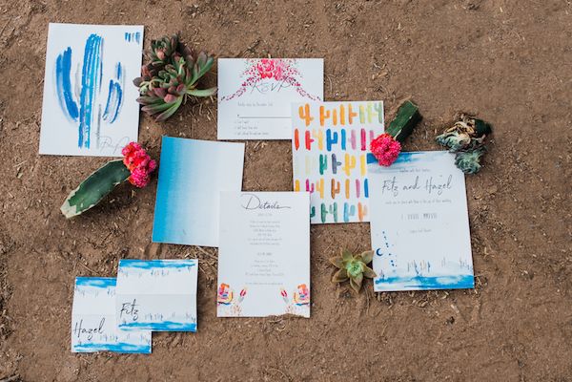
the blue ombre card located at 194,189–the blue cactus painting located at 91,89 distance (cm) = 18.9
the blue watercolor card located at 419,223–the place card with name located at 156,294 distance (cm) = 35.0
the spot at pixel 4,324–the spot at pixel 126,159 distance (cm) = 26.6
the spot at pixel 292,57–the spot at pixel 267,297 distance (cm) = 31.4
